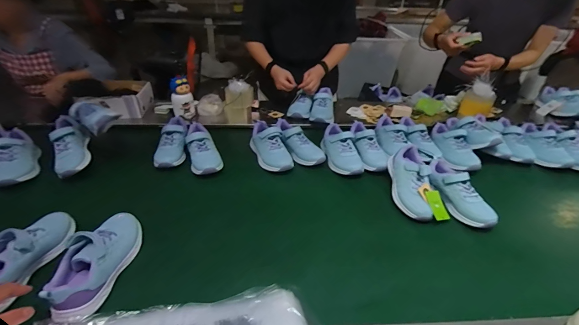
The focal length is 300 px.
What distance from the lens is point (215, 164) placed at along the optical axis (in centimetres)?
89.4

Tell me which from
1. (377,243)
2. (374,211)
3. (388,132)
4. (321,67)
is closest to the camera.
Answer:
(377,243)

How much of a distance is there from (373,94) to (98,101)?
4.103 ft

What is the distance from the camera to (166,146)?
3.093ft

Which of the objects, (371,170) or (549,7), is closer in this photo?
(371,170)

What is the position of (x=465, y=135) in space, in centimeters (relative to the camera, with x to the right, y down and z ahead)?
(58.1, -8.7, 97.2)

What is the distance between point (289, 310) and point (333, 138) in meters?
0.588

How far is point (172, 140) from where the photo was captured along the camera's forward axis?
0.955 meters

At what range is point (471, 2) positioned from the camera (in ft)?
4.064

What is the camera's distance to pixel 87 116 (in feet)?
2.801

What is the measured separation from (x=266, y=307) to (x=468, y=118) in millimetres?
930

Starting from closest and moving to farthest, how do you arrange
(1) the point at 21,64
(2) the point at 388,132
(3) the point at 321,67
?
(2) the point at 388,132, (3) the point at 321,67, (1) the point at 21,64

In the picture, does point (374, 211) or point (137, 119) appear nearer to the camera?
point (374, 211)

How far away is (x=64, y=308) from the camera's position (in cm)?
50.1

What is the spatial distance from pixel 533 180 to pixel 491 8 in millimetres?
735

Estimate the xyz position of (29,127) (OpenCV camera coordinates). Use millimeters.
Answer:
(-931, -124, 1072)

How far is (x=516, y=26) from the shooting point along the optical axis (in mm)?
1198

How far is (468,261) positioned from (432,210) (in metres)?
0.137

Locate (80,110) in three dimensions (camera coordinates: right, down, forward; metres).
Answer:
(-0.610, -0.151, 0.874)

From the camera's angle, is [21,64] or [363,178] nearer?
[363,178]

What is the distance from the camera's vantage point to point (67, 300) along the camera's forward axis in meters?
0.501

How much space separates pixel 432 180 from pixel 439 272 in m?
0.265

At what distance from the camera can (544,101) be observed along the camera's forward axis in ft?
4.416
